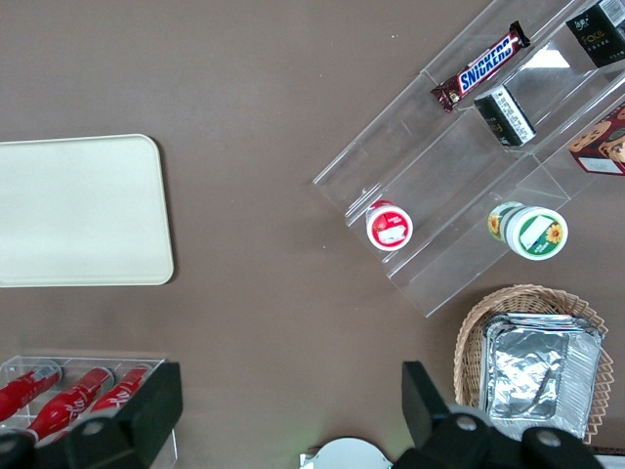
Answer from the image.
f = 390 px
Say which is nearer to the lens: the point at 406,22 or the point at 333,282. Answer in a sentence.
Comparing the point at 406,22 with the point at 333,282, the nearer to the camera is the point at 406,22.
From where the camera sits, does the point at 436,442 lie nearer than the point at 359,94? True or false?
True.
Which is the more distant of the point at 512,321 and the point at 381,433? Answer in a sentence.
As for the point at 512,321 and the point at 381,433, the farther away is the point at 381,433.
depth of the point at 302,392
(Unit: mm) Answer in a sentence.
As far as I can tell, the point at 302,392 is 694 millimetres from the camera.
